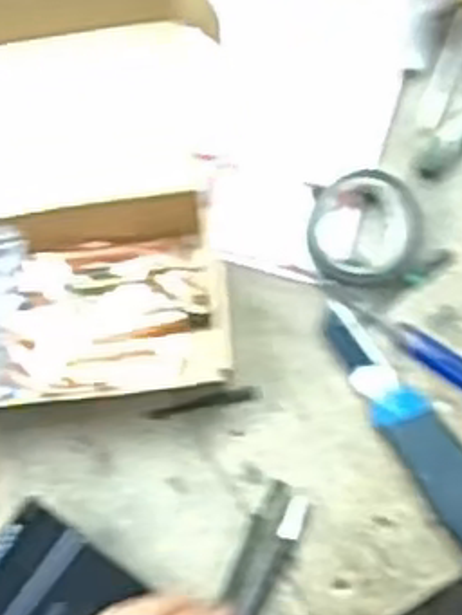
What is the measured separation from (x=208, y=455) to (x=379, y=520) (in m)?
0.102

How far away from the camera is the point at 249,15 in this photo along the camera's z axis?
653 millimetres

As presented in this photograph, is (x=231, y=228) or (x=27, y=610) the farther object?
(x=231, y=228)

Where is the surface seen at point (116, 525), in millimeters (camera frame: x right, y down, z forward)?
(-65, 124, 635)

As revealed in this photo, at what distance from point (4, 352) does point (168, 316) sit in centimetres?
9.3

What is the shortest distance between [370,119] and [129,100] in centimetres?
13.6

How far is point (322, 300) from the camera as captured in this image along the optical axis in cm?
64.4

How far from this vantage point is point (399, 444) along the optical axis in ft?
2.047

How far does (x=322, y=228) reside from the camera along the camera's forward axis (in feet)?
2.115

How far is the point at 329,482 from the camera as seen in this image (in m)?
0.630

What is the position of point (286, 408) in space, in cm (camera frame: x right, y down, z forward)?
(3.1, 5.7, 64.0)

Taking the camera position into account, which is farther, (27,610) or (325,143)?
(325,143)

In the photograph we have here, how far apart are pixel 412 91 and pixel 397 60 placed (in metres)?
0.018

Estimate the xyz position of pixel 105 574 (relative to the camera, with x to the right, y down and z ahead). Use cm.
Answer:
(-6.8, 14.5, 60.5)

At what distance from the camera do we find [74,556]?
599mm

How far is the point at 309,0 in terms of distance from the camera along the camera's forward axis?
2.139 ft

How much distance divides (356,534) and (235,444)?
3.31 inches

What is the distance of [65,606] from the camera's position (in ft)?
1.960

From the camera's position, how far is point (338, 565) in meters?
0.625

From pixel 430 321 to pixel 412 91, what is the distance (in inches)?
5.06
